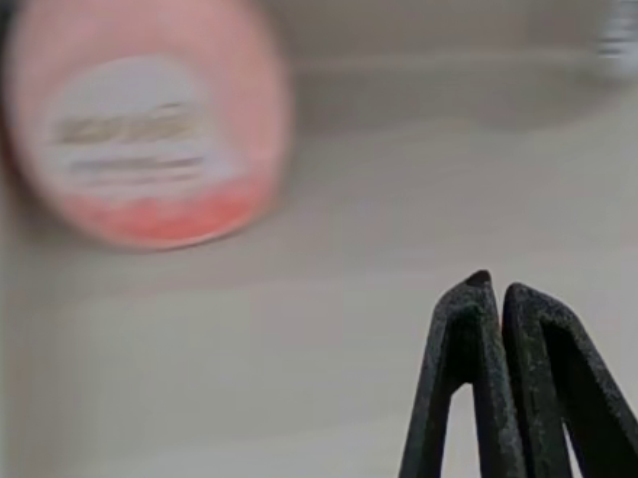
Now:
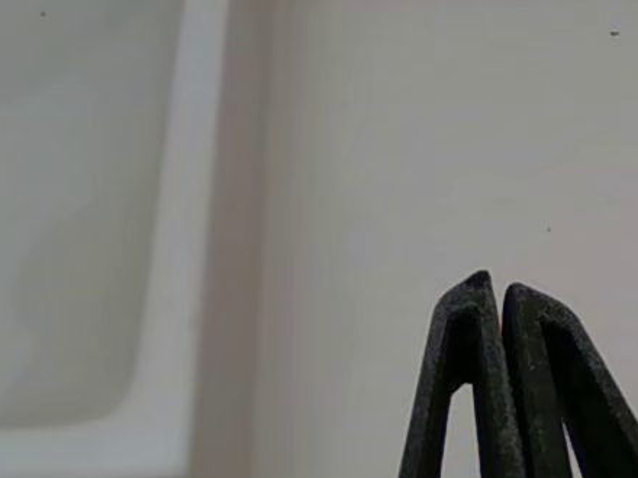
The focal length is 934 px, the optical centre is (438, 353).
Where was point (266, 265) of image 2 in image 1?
out of view
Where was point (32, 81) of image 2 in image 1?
out of view
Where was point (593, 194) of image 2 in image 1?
out of view
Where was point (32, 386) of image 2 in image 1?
out of view
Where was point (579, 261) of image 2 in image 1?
out of view
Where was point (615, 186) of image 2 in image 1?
out of view
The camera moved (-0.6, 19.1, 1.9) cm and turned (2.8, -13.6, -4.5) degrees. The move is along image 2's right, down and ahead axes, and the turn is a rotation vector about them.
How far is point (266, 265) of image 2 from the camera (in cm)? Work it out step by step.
Same point in image 1: out of view, so can't triangulate
Depth ≈ 30.2 cm
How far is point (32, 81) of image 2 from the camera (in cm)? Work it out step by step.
Same point in image 1: out of view, so can't triangulate
Depth ≈ 38.7 cm
